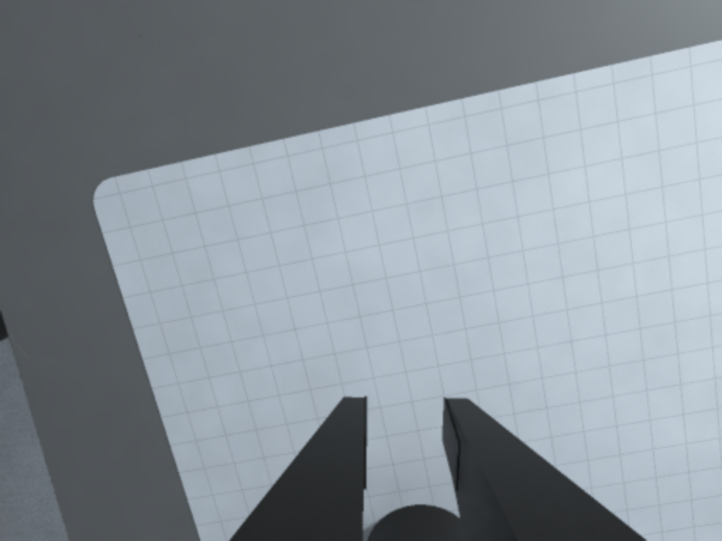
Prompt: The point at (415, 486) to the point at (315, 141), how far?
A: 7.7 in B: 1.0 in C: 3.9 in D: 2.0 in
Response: A

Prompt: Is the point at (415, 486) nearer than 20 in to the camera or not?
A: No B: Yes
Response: B

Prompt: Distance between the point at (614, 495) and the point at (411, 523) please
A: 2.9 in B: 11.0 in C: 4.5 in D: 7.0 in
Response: C

